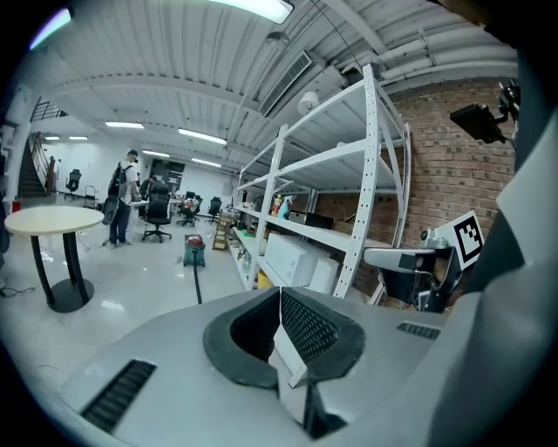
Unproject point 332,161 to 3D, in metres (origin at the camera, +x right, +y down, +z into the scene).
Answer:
(0.318, -0.371, 0.731)

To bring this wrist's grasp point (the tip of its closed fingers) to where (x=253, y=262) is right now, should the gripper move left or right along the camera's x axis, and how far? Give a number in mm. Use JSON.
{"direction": "left", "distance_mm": 302}

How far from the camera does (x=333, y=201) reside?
4.637ft

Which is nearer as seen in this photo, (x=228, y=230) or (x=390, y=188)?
(x=390, y=188)

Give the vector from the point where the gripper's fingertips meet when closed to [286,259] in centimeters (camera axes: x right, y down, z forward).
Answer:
(3.6, 20.6, 80.0)

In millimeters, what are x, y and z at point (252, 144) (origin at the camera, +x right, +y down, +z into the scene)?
(-840, -2374, 3610)

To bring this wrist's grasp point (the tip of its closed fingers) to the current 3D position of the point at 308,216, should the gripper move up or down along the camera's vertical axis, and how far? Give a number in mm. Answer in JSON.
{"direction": "up", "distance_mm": 96}

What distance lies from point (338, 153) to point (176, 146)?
20.701 feet

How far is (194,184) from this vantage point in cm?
580.3

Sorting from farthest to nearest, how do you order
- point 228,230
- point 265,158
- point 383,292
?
point 228,230 > point 265,158 > point 383,292

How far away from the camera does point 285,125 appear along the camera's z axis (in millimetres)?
1239

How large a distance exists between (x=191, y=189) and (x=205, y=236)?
378.0cm

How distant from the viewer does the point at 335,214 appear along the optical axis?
1371mm

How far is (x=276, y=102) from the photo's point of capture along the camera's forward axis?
60.54 inches

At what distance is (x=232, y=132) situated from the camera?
2880mm

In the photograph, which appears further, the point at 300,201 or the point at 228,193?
the point at 228,193

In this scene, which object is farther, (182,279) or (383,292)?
(182,279)

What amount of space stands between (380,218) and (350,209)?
0.325 meters

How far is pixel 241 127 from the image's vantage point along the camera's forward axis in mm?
2765

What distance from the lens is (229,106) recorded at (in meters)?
2.014

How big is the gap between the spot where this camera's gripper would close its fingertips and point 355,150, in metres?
0.633

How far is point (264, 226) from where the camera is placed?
4.346 ft

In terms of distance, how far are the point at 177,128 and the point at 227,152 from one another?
199.9 centimetres

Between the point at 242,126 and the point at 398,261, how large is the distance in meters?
3.649

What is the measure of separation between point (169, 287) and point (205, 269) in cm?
68.4

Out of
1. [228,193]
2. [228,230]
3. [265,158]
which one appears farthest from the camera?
[228,193]

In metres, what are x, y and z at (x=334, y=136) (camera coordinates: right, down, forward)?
(0.508, -0.812, 1.063)
